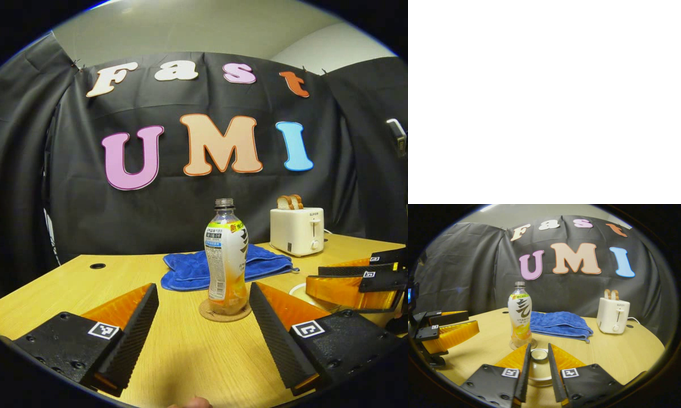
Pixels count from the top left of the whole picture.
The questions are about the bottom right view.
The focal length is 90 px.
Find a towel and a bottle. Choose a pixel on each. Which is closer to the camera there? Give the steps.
Towel: pixel (559, 324), depth ≈ 35.9 cm
Bottle: pixel (519, 317), depth ≈ 20.7 cm
Compare the depths: 20.7 < 35.9
Closer: bottle
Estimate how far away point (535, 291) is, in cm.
79.4
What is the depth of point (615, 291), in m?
0.34
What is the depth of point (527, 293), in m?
0.22
